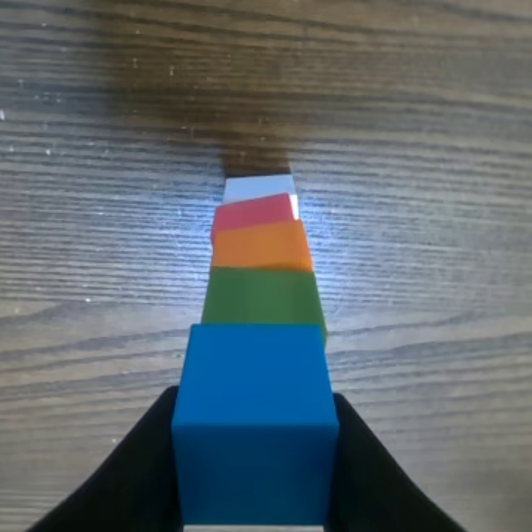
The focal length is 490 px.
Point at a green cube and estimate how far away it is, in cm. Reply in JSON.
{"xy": [256, 296], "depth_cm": 11.0}
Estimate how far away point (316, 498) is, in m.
0.065
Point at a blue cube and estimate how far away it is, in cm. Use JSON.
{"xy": [256, 426], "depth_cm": 7.7}
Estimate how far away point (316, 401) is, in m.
0.081
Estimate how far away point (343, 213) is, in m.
0.196
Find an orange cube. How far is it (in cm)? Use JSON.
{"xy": [269, 246], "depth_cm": 12.9}
